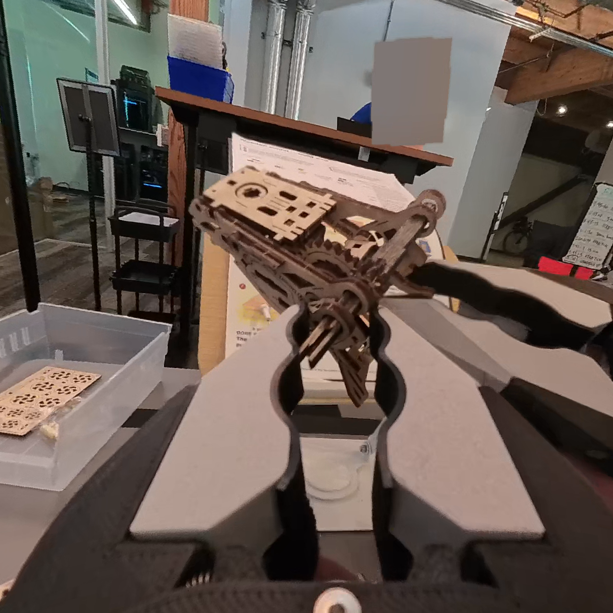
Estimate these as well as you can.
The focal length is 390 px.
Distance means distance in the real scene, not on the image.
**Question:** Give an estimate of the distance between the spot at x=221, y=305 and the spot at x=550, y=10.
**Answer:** 497.9 cm

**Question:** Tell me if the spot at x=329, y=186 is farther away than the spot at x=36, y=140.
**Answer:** no

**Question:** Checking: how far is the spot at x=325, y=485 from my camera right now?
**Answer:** 47.5 cm

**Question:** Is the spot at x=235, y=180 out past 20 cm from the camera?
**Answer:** no

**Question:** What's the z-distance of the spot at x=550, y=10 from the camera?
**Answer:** 377.3 cm

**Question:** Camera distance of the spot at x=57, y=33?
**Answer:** 356.8 cm

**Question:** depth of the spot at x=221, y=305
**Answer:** 41.4 cm

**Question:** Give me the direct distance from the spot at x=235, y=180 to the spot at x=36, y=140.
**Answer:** 459.9 cm

